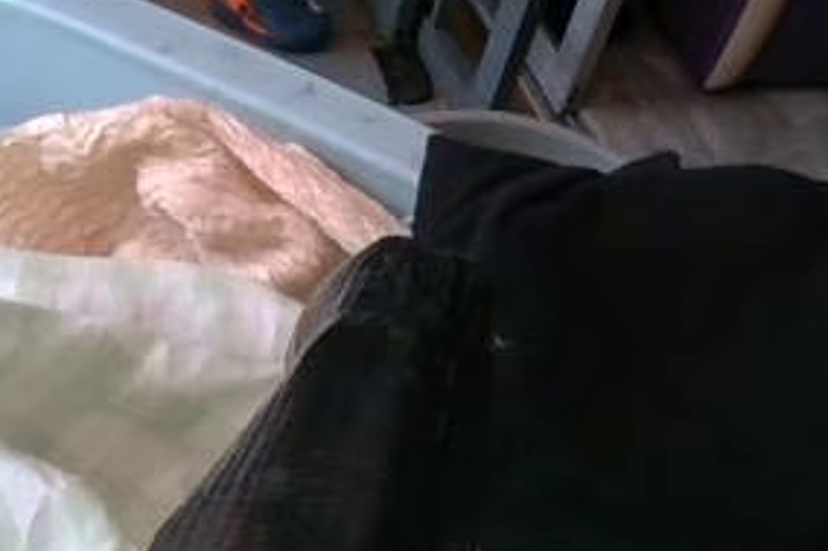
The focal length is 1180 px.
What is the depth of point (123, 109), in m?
0.318
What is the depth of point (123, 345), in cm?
26.7
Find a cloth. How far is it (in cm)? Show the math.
Pixel: (155, 179)
Endpoints: (153, 259), (178, 100)
Span in the image = √((178 − 153)² + (259 − 100)²) = 161 px
Actual span ≈ 4.3 cm
Distance = focal length × actual span / span in the image = 1180 × 4.3 / 161 = 31.5 cm
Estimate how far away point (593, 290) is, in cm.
27.3
